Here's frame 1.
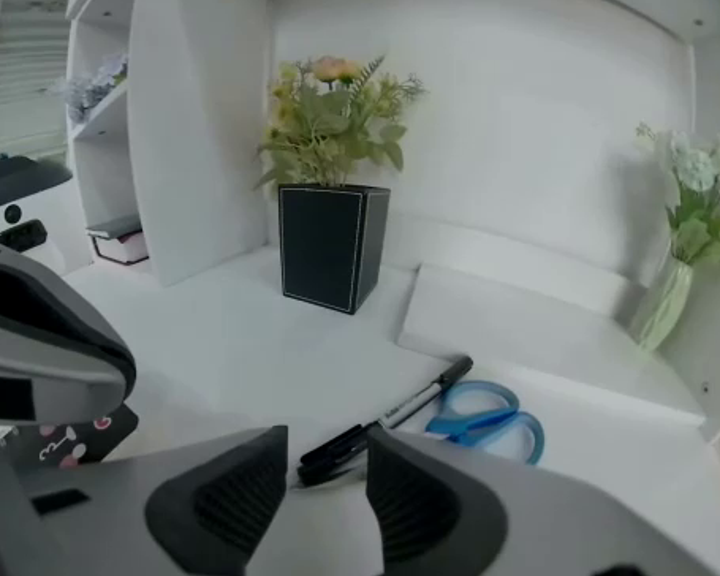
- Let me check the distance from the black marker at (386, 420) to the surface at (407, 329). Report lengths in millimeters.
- around 86 mm
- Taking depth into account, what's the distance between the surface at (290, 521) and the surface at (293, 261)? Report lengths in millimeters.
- around 211 mm
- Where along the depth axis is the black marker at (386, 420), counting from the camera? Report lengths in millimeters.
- around 128 mm
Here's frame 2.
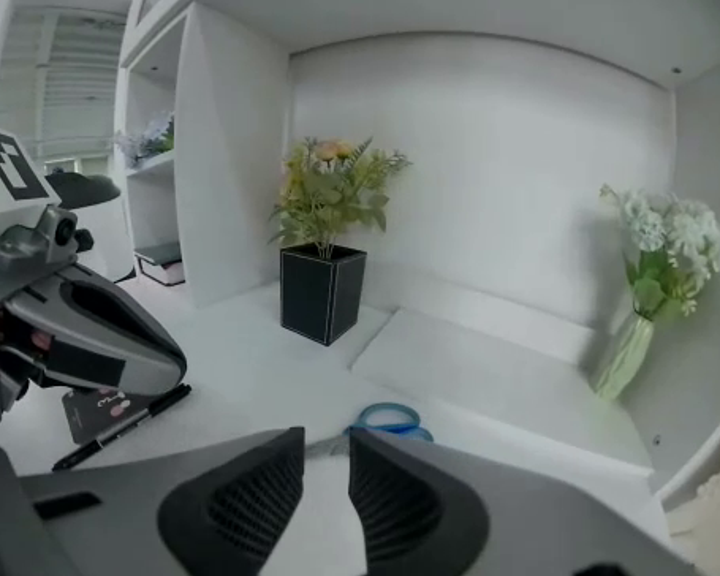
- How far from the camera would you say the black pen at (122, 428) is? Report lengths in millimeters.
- around 124 mm
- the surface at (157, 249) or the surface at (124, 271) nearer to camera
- the surface at (157, 249)
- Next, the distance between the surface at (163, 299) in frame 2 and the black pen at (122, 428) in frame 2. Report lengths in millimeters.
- around 300 mm
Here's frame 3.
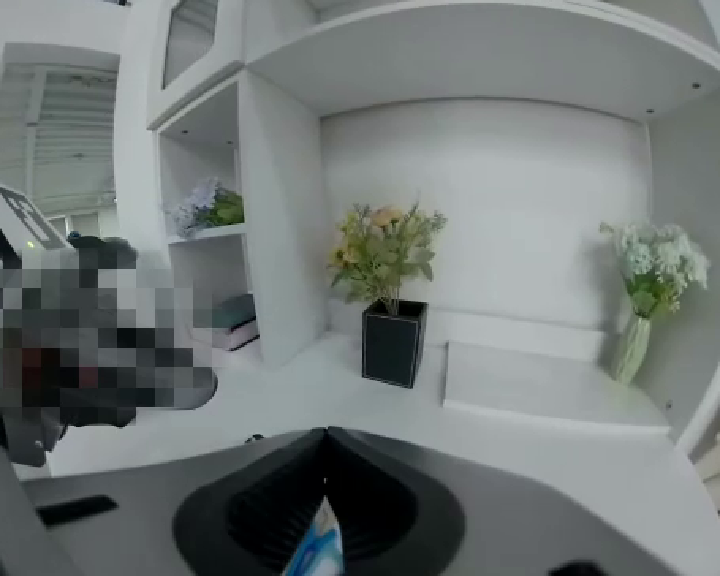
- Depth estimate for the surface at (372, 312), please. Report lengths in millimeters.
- around 359 mm
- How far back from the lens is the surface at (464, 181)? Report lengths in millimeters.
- around 437 mm
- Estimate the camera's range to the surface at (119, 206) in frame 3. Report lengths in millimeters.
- around 931 mm
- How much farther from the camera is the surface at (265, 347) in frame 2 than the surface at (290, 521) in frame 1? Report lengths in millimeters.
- 215 mm
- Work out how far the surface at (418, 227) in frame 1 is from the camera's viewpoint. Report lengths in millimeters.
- around 355 mm
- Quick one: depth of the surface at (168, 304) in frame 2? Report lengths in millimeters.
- around 346 mm
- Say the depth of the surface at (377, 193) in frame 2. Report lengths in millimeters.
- around 381 mm
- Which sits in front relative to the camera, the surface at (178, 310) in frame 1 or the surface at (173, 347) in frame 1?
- the surface at (173, 347) in frame 1
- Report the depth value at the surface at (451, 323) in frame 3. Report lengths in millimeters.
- around 488 mm
